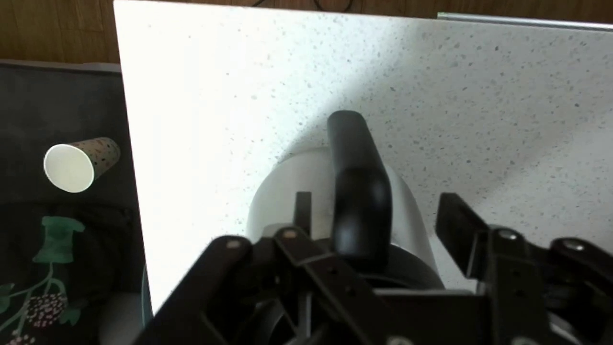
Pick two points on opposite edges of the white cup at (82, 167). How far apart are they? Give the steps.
True span ≈ 8.4 cm
Opposite edges: (79, 141), (86, 188)
Apparent span = √((86 - 79)² + (188 - 141)²) = 48 px
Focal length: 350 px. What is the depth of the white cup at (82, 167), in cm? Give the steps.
Distance from the camera = focal length · true span / apparent span = 350 · 8.4 / 48 = 61.2 cm
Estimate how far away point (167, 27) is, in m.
0.282
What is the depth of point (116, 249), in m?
0.785
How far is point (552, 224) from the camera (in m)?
0.348
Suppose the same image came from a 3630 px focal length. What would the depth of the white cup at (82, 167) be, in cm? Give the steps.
Distance from the camera = focal length · true span / apparent span = 3630 · 8.4 / 48 = 635.2 cm
